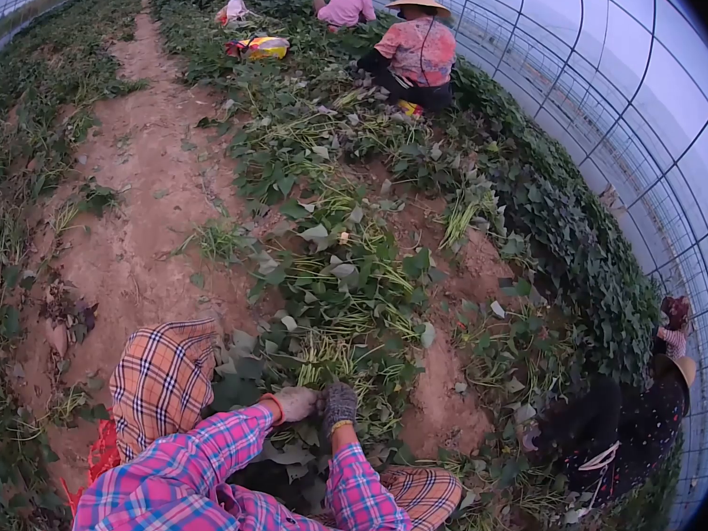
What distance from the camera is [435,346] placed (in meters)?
0.848

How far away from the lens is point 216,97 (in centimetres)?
128.7

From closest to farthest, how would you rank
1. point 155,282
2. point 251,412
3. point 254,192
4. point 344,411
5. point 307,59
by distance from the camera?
1. point 251,412
2. point 344,411
3. point 155,282
4. point 254,192
5. point 307,59

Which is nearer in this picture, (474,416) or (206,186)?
(474,416)

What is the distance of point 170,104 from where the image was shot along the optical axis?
48.17 inches

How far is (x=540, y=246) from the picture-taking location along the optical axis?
1.279m

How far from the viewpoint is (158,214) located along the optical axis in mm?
827

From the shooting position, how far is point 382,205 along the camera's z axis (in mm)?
1003

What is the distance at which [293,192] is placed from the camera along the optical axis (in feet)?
3.359

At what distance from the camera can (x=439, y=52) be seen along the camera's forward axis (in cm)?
117.8

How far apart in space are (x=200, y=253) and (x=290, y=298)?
32.5 cm

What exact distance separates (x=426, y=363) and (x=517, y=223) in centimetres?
96.6

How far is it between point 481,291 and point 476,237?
23.6 centimetres

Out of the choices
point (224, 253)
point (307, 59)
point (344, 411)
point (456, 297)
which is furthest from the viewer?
point (307, 59)

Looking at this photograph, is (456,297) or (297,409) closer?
(297,409)

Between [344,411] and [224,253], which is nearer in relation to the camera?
[344,411]

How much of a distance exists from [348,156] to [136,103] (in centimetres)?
125.8

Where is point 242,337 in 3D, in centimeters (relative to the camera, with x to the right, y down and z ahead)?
(-31.1, 20.4, 75.1)

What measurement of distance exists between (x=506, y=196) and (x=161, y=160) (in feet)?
5.458

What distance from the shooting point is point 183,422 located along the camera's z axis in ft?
0.990

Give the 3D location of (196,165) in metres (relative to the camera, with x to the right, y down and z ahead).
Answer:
(-0.666, -0.436, 1.055)

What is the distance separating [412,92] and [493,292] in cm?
109.5

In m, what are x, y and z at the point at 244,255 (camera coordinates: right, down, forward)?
(-0.367, -0.036, 0.927)
